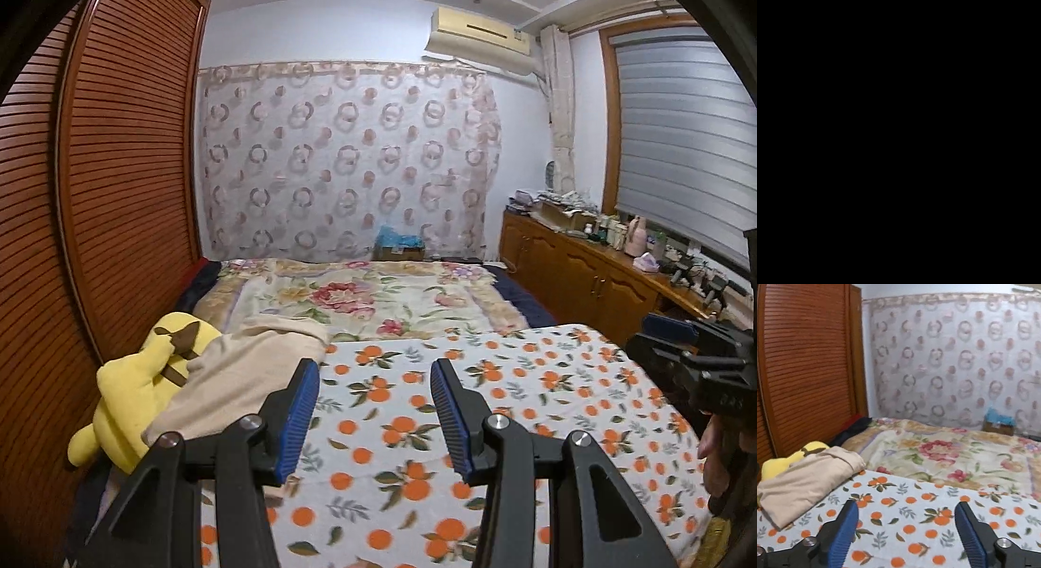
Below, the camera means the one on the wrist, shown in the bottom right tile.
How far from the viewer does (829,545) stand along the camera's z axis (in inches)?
2.58

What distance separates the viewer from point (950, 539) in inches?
10.33

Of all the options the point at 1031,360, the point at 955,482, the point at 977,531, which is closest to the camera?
the point at 977,531

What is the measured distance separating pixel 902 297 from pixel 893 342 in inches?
22.78

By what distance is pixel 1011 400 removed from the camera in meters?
1.755

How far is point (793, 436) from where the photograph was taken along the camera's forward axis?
0.945 m

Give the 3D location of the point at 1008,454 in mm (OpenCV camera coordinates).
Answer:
(665, 156, 1037)

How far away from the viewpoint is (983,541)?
0.068 m

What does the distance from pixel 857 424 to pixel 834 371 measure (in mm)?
417

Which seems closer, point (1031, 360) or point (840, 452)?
point (840, 452)

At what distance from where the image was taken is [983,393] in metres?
1.873

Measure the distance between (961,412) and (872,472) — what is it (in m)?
1.753

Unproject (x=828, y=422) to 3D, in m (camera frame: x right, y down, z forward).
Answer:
(-0.456, -0.031, 1.191)

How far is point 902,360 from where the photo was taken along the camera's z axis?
212.2 centimetres

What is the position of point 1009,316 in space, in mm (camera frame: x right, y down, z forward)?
(1073, -1149, 1496)

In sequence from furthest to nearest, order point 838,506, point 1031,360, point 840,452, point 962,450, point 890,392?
point 890,392 → point 1031,360 → point 962,450 → point 840,452 → point 838,506

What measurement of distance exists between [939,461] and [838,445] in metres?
0.608

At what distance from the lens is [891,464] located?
101.3 centimetres

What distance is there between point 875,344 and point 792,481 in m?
2.105

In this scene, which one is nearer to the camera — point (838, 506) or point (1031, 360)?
point (838, 506)

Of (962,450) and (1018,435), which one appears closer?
(962,450)

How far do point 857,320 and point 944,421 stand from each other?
1550mm

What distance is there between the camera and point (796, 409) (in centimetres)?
95.7
